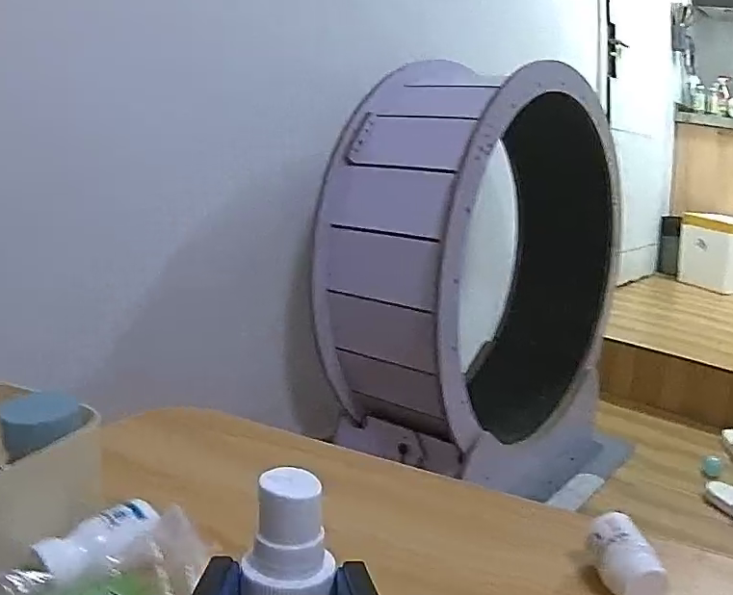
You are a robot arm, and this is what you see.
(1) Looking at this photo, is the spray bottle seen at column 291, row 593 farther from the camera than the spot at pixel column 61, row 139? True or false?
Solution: false
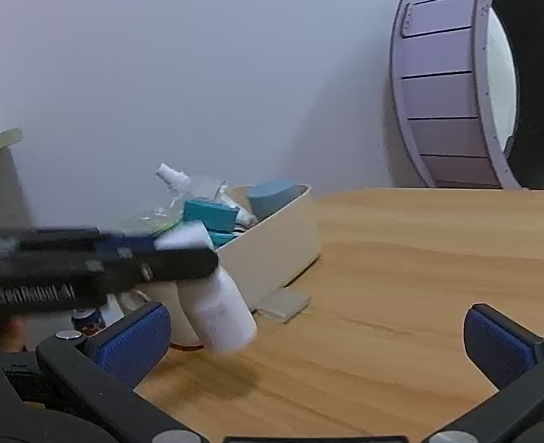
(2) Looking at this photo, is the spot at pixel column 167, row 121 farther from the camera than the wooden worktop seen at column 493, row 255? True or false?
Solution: true
